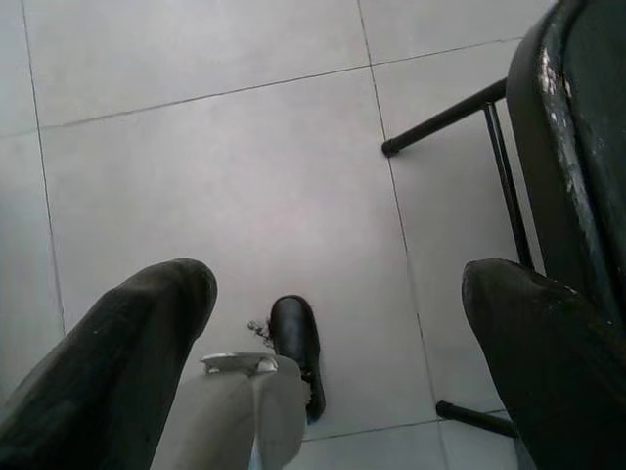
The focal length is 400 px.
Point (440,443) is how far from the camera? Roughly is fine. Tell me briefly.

Point (440,443) is at a depth of 61 centimetres.

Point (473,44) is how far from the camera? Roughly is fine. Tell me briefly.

Point (473,44) is at a depth of 63 centimetres.

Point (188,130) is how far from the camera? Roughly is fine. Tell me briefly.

Point (188,130) is at a depth of 65 centimetres.

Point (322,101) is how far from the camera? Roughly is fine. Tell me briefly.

Point (322,101) is at a depth of 64 centimetres.

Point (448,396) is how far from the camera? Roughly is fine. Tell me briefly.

Point (448,396) is at a depth of 62 centimetres.

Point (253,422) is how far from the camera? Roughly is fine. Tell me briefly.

Point (253,422) is at a depth of 25 centimetres.

